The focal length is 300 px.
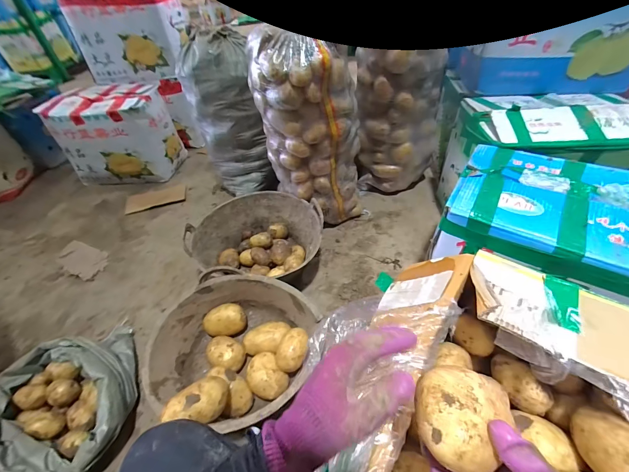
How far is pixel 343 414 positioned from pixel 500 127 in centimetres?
84.6

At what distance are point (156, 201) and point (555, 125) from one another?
1470mm

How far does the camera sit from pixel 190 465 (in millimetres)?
284

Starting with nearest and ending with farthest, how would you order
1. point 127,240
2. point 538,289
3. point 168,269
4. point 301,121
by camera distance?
1. point 538,289
2. point 301,121
3. point 168,269
4. point 127,240

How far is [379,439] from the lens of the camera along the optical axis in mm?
332

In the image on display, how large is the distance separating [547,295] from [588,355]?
3.72 inches

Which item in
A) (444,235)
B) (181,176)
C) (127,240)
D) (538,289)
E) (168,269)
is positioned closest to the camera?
(538,289)

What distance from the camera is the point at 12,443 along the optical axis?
0.586 metres

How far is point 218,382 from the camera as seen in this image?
2.006 feet

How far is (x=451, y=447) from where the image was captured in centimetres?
22.8

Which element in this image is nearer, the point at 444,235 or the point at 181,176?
the point at 444,235

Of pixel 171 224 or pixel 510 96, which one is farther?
pixel 171 224

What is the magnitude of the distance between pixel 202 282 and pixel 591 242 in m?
0.820

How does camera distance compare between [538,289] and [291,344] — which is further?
[291,344]

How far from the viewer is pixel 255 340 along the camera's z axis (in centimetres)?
74.3

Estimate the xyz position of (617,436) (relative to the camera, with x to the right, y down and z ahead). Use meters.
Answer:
(0.378, 0.251, 0.373)

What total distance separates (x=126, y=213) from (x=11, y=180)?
2.402 feet

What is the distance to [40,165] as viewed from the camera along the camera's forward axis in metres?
1.656

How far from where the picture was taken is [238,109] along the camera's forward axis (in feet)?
3.515

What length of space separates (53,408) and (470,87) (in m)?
1.479

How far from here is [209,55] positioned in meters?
0.948

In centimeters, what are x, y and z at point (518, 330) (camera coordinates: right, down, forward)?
(27.5, 12.7, 40.2)

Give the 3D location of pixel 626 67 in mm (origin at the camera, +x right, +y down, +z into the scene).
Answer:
(898, -486, 859)
